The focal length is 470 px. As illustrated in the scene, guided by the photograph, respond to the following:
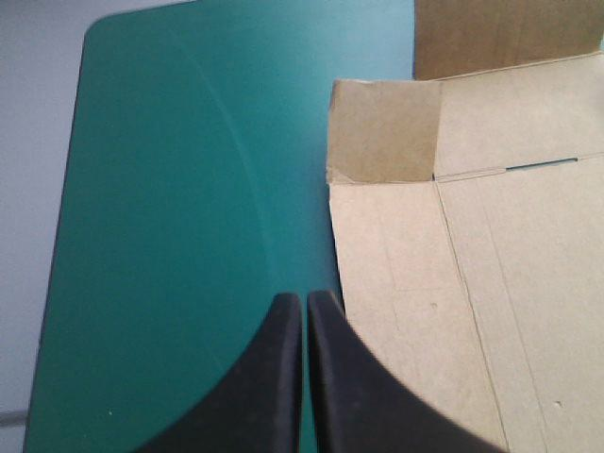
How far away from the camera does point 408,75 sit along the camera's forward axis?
0.447 meters

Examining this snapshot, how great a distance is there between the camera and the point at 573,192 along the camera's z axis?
1.252 ft

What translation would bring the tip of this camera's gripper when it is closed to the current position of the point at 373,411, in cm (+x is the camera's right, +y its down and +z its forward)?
(0.9, -0.2, -5.2)

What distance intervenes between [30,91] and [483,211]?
471 millimetres

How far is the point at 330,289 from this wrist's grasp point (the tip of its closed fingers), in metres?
0.260

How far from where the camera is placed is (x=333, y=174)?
40.0 cm

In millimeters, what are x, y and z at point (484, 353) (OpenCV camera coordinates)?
(136, 110, 344)

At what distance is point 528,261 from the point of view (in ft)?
1.199

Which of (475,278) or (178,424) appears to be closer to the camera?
(178,424)

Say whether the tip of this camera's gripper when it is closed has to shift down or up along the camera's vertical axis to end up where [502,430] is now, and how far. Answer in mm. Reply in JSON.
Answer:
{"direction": "down", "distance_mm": 124}

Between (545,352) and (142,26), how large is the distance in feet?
1.626

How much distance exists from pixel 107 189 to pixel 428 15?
0.323 metres

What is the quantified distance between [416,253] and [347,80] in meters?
0.148

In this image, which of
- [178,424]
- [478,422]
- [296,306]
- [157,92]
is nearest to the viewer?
[178,424]

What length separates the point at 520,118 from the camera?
16.27 inches

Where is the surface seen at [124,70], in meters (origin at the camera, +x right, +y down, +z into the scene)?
(-0.184, -0.141, 0.497)

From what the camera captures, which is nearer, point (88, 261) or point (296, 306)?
point (296, 306)

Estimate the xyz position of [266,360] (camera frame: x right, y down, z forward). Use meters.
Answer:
(-0.006, 0.028, 0.084)

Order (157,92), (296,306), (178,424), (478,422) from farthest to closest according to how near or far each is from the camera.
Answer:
1. (157,92)
2. (478,422)
3. (296,306)
4. (178,424)

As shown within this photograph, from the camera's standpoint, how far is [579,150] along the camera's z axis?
0.395 m

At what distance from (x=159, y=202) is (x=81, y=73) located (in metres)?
0.189

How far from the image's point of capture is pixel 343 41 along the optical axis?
1.550 feet

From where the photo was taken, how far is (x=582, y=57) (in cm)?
42.8

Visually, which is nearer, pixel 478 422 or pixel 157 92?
pixel 478 422

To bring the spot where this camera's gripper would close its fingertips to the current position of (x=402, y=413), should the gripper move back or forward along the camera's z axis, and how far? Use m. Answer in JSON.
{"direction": "back", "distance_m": 0.053}

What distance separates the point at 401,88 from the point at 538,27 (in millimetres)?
143

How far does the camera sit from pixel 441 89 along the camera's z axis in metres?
0.370
